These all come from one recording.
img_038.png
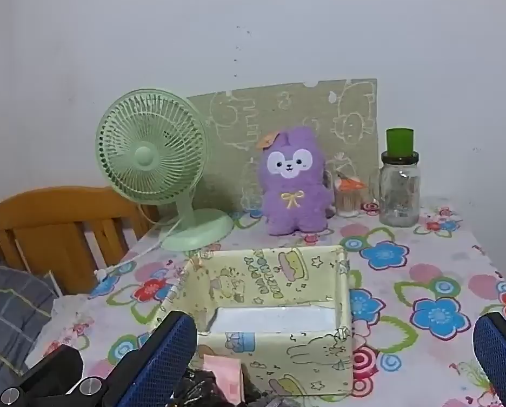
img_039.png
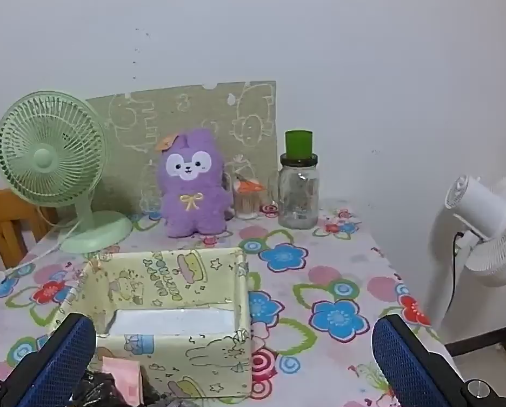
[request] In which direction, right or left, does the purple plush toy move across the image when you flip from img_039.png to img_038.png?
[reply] right
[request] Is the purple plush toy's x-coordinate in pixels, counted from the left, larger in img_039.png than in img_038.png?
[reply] no
